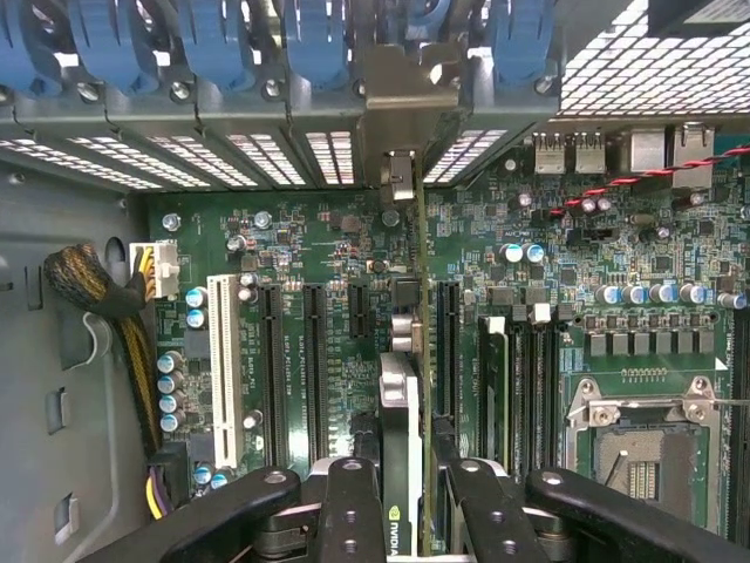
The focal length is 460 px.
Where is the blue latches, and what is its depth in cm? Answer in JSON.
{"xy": [318, 48], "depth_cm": 8.9}
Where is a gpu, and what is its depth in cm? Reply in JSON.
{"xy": [399, 400], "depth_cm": 14.0}
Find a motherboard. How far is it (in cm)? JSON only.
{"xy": [329, 246], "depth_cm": 21.2}
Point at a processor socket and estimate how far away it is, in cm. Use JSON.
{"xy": [639, 450], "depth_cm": 21.9}
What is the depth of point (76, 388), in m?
0.17
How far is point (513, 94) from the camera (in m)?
0.10
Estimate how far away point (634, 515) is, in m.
0.09
